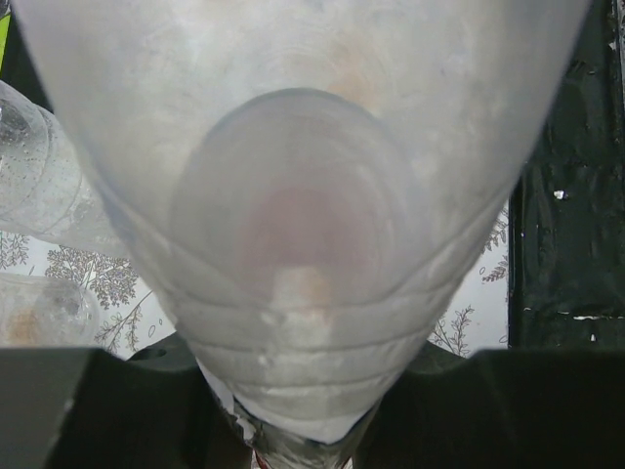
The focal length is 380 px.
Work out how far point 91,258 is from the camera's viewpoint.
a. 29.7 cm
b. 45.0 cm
a
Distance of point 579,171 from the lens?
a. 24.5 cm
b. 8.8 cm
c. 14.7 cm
a
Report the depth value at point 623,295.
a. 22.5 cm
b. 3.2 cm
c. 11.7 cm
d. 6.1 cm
a
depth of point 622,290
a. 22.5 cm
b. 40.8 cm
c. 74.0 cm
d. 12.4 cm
a
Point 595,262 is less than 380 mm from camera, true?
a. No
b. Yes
b
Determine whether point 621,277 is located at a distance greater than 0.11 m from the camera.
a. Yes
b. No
a
